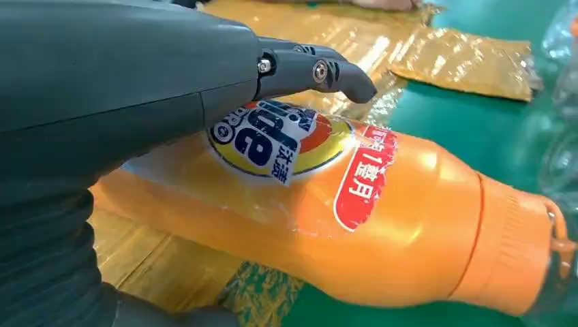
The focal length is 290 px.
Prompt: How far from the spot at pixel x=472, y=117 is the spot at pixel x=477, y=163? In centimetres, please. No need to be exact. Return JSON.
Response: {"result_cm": 5}

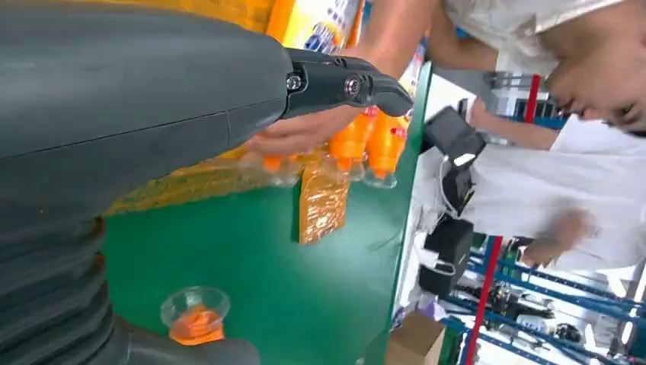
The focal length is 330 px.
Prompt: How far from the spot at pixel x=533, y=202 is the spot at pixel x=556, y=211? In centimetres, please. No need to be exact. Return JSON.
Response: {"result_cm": 7}

